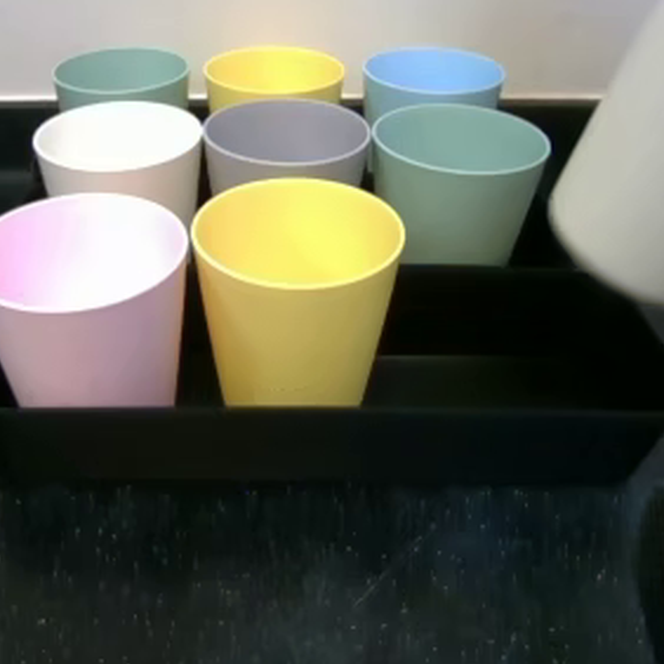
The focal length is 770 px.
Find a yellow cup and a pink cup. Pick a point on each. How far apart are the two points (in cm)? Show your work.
Yellow cup: at (300, 238), depth ≈ 29.5 cm
Pink cup: at (74, 264), depth ≈ 28.6 cm
Gap across the image ≈ 8.6 cm
Depth gap = 29.5 - 28.6 = 0.9 cm
Total distance = sqrt(gap across the image^2 + depth gap^2) = sqrt(8.6^2 + 0.9^2) = 8.6 cm
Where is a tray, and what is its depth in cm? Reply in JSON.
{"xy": [528, 392], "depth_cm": 32.2}
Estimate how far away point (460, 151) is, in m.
0.36
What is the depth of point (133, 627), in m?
0.24
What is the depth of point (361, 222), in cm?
28.2
